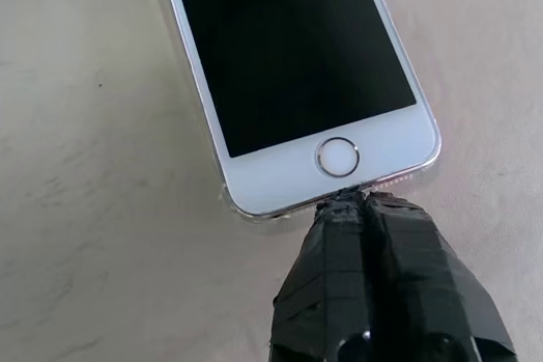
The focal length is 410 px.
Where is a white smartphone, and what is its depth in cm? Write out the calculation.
Position in the image: (316, 110)
Opposite edges: (194, 77), (388, 13)
Apparent size = √((388 − 194)² + (77 − 13)²) = 204 px
Physical size ≈ 5.9 cm
Distance = focal length × physical size ÷ apparent size = 410 × 5.9 ÷ 204 = 11.9 cm
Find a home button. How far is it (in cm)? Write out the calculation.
Position in the image: (339, 159)
Opposite edges: (317, 157), (359, 157)
Apparent size = 359 − 317 = 42 px
Physical size ≈ 1.1 cm
Distance = focal length × physical size ÷ apparent size = 410 × 1.1 ÷ 42 = 10.7 cm
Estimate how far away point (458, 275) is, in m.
0.07
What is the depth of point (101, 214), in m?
0.10
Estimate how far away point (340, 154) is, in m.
0.11
